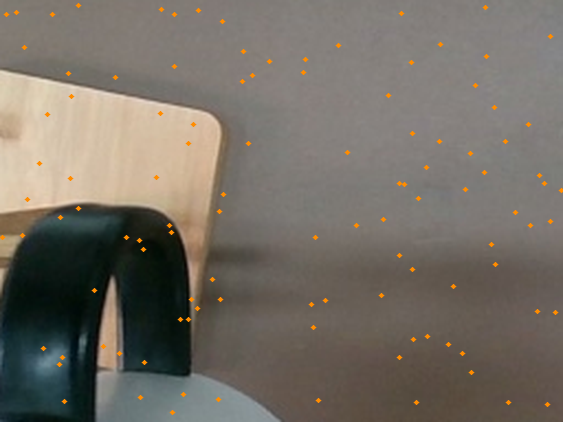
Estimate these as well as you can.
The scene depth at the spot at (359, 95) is 0.489 m.
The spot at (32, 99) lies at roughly 0.519 m from the camera.
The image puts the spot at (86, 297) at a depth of 0.131 m.
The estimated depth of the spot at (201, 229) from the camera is 0.503 m.
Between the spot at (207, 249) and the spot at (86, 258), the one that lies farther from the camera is the spot at (207, 249).
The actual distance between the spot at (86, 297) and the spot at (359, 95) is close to 0.374 m.
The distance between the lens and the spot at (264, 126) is 0.501 m.
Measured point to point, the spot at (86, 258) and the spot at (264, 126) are 0.369 m apart.
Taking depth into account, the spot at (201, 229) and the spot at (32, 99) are 0.123 m apart.
